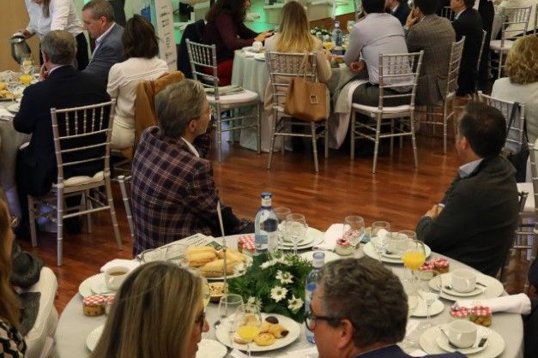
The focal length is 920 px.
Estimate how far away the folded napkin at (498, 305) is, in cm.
313.5
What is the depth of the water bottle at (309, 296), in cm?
312.7
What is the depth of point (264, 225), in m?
3.525
